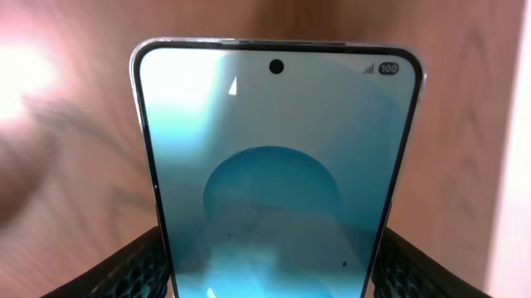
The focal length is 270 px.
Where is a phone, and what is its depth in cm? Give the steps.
Position in the image: (275, 118)
Opposite edges: (149, 167), (398, 171)
Apparent size = sqrt((398 - 149)**2 + (171 - 167)**2) = 249 px
True size ~ 7.1 cm
Depth = focal length * true size / apparent size = 270 * 7.1 / 249 = 7.7 cm
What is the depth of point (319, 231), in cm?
8.4
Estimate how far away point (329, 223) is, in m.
0.083
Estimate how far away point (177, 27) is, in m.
0.222
